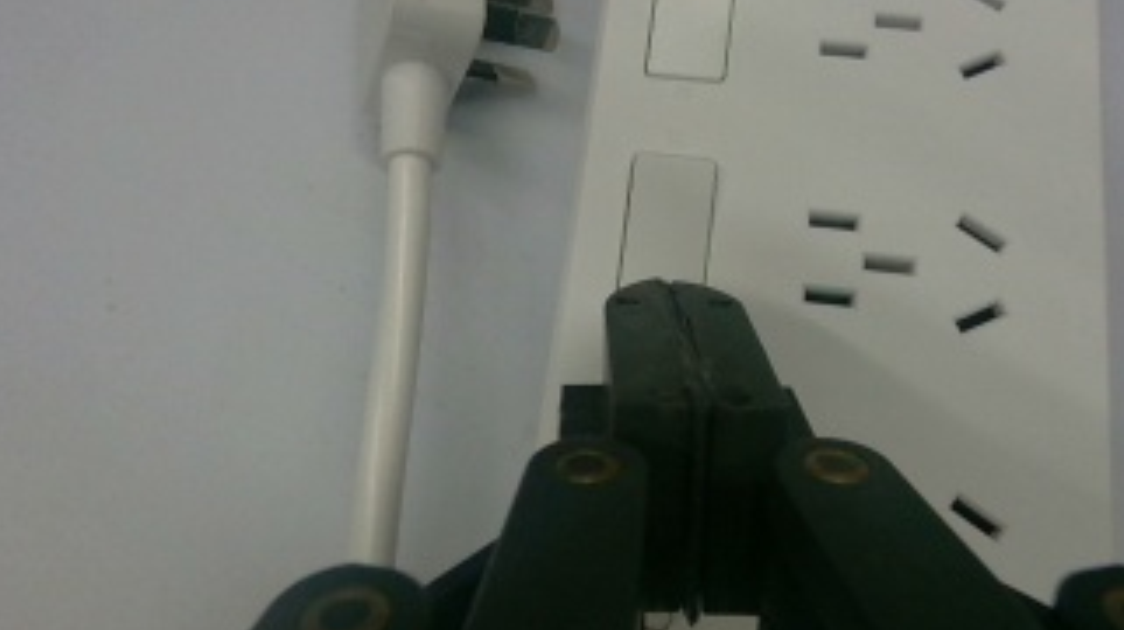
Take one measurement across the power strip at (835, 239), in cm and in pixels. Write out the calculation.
True size ≈ 8.3 cm
Opposite edges: (572, 239), (1101, 239)
Size in pixels = 1101 - 572 = 529 px
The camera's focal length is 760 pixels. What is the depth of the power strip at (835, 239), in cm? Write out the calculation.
Depth = focal length × true size / size in pixels = 760 × 8.3 / 529 = 11.9 cm
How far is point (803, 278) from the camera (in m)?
0.12
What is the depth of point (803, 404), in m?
0.11
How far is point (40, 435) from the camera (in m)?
0.14
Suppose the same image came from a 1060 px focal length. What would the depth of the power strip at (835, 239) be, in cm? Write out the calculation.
Depth = focal length × true size / size in pixels = 1060 × 8.3 / 529 = 16.6 cm
